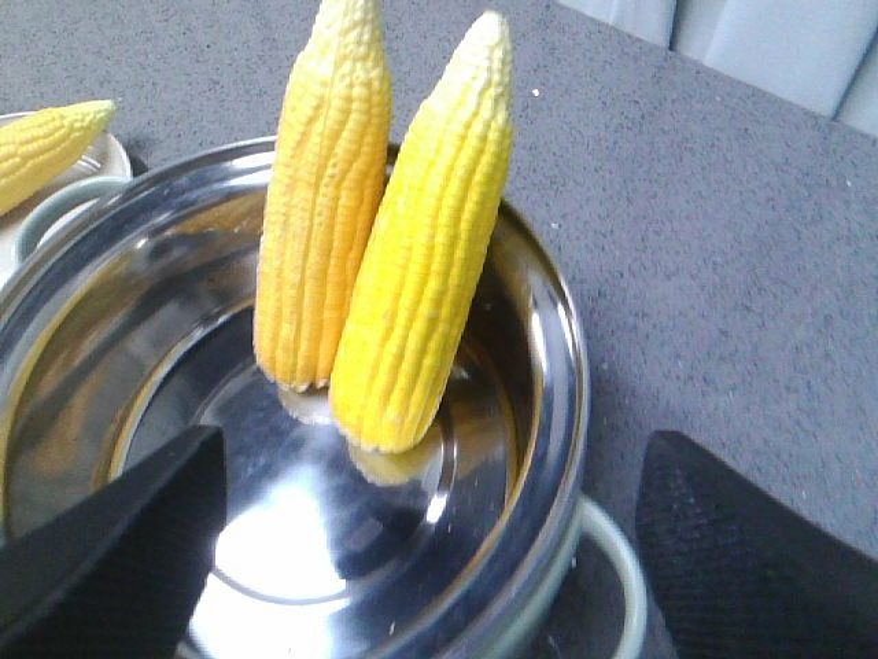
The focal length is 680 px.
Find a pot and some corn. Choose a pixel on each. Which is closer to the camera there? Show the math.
Pot: at (434, 549), depth: about 30.1 cm
Corn: at (436, 213), depth: about 24.9 cm
Comparison: 24.9 < 30.1
Closer: corn
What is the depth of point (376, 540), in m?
0.311
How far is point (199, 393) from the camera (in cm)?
33.7
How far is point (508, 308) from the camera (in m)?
0.284
